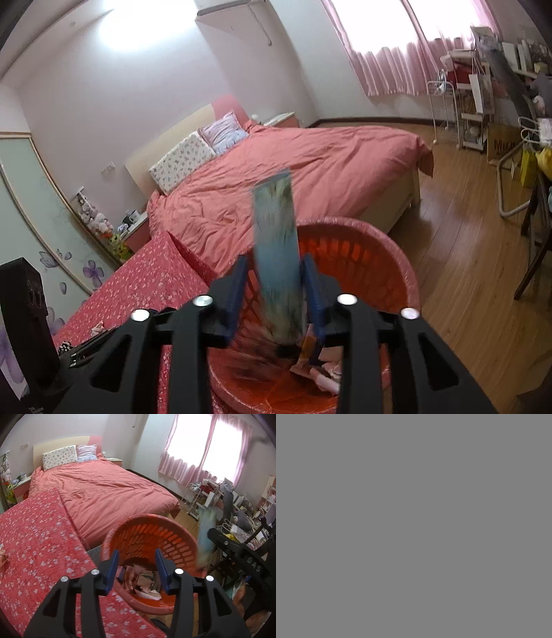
straight-line distance the rumpled salmon-pink duvet at 103,489 to the surface at 106,457: 1.83 metres.
more distant of the rumpled salmon-pink duvet at 103,489 / the surface at 148,442: The surface at 148,442.
estimated depth of the surface at 56,499: 0.27 metres.
